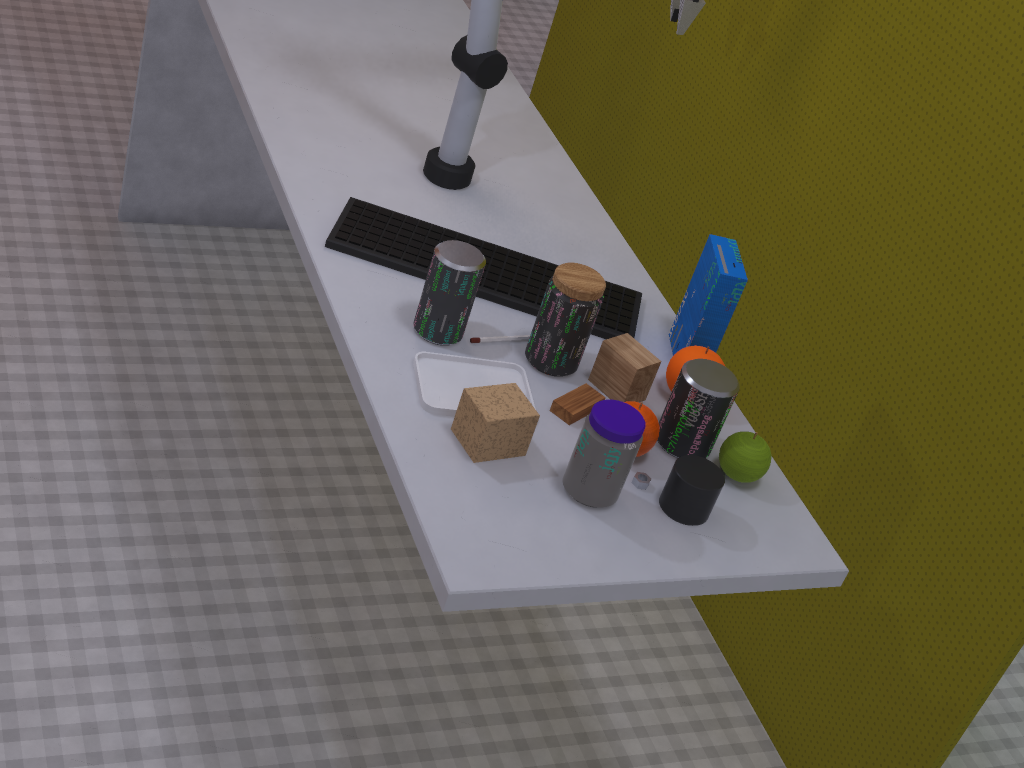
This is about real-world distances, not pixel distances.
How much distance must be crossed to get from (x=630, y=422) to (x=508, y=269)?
45.2 cm

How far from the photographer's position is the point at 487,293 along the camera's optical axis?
2030 millimetres

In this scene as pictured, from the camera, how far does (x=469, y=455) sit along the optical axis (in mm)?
1758

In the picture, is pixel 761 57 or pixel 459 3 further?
pixel 459 3

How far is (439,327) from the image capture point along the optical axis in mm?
1902

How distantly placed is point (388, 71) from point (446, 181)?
14.49 inches

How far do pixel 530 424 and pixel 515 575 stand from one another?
20.9 centimetres

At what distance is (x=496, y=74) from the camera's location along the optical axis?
2.160 m

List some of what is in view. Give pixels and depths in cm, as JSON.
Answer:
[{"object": "jar", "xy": [565, 319], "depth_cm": 188.0}, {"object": "nut", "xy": [641, 480], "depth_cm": 179.6}]

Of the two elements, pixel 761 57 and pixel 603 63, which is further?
pixel 603 63

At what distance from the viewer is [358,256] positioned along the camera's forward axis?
6.661 ft

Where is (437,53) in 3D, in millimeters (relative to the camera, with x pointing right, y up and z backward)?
(-129, 573, -2625)

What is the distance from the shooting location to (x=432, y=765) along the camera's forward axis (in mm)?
2273

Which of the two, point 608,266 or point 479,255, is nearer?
point 479,255

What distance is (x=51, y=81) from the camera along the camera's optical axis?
358.4 cm

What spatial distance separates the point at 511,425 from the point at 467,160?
652 mm

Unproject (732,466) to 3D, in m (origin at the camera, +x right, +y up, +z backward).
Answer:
(0.267, -0.100, -1.836)

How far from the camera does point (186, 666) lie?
7.529 feet
